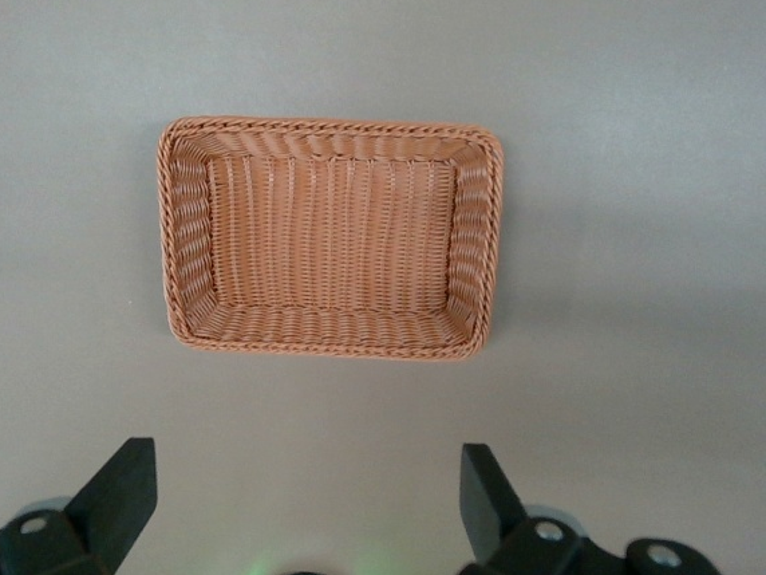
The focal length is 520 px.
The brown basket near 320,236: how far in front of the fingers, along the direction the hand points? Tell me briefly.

Still 43.4 centimeters.

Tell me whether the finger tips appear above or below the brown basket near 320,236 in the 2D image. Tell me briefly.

In the 2D image, the finger tips are below the brown basket near 320,236.

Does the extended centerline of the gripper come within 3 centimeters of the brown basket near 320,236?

no

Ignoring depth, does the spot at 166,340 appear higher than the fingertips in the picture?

Yes.

